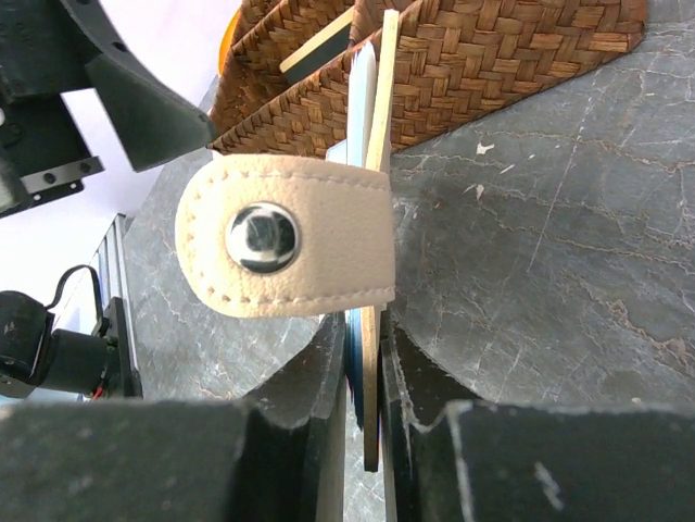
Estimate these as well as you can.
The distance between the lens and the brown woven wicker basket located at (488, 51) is two hundred thirteen millimetres.
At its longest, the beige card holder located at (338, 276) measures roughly thirty-eight millimetres.
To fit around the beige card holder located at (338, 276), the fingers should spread twenty-six millimetres.
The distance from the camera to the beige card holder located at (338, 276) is eighty-one millimetres.
